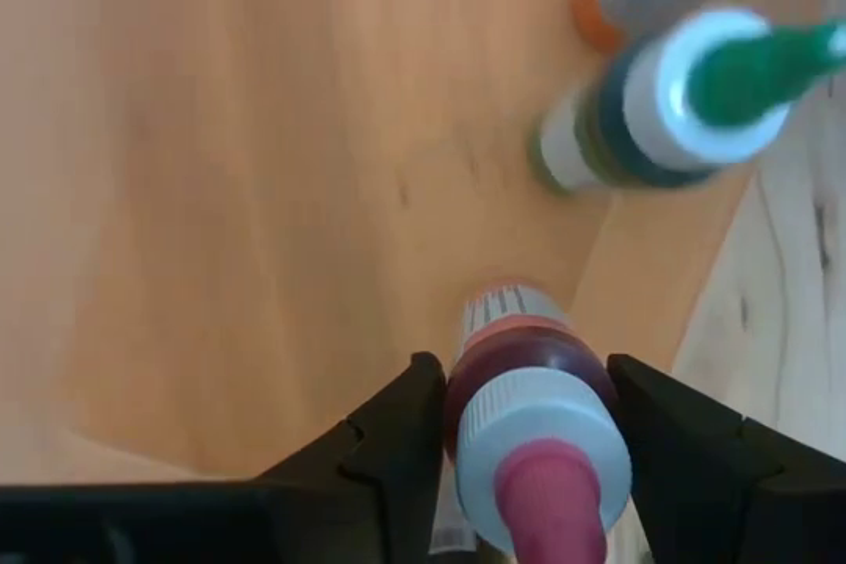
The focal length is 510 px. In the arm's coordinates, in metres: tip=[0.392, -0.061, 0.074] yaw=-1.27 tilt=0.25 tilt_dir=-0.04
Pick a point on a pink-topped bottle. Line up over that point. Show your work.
Pink-topped bottle: pixel (527, 431)
Going straight down, the gripper lands at: (528, 374)
Offset right in the picture: about -0.005 m
Offset up in the picture: about 0.001 m
Picture right, in the arm's axes = (cos(yaw), sin(yaw)) = (cos(-1.27), sin(-1.27)) = (0.296, -0.955)
Picture up, in the arm's axes = (-sin(yaw), cos(yaw)) = (0.955, 0.296)
Move = offset right * picture right + offset up * picture up = -0.005 * (0.296, -0.955) + 0.001 * (0.955, 0.296) = (-0.001, 0.005) m
Target = tip + move = (0.392, -0.061) + (-0.001, 0.005) = (0.391, -0.056) m
Distance to move = sqrt((-0.001)^2 + 0.005^2) = 0.005 m
Already lined up (within 0.02 m)? 0.005 < 0.02, so yes
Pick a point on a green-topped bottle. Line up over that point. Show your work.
Green-topped bottle: pixel (682, 96)
Going straight down, the gripper lands at: (528, 374)
Offset right in the picture: about 0.025 m
Offset up in the picture: about 0.055 m
Picture right, in the arm's axes = (cos(yaw), sin(yaw)) = (cos(-1.27), sin(-1.27)) = (0.296, -0.955)
Picture up, in the arm's axes = (-sin(yaw), cos(yaw)) = (0.955, 0.296)
Move = offset right * picture right + offset up * picture up = 0.025 * (0.296, -0.955) + 0.055 * (0.955, 0.296) = (0.060, -0.008) m
Target = tip + move = (0.392, -0.061) + (0.060, -0.008) = (0.452, -0.069) m
Distance to move = sqrt(0.060^2 + (-0.008)^2) = 0.061 m
Already lined up (within 0.02 m)? 0.061 >= 0.02, so no
